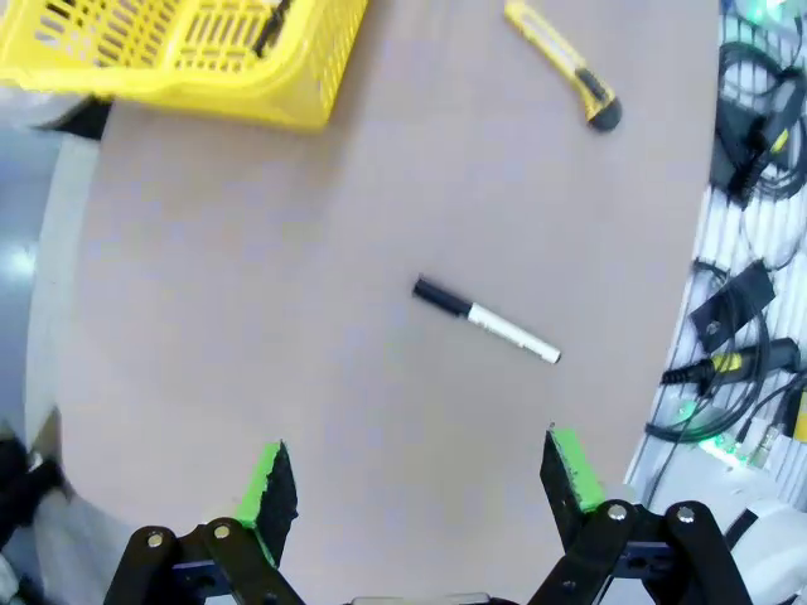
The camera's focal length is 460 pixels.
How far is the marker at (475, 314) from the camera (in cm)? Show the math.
Real size: about 13.8 cm
Edges: (415, 284), (559, 356)
Apparent size = sqrt((559 - 415)^2 + (356 - 284)^2) = 161 px
Depth = focal length * real size / apparent size = 460 * 13.8 / 161 = 39.4 cm
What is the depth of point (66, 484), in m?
1.362
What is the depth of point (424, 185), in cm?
36.9
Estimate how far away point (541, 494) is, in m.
0.386
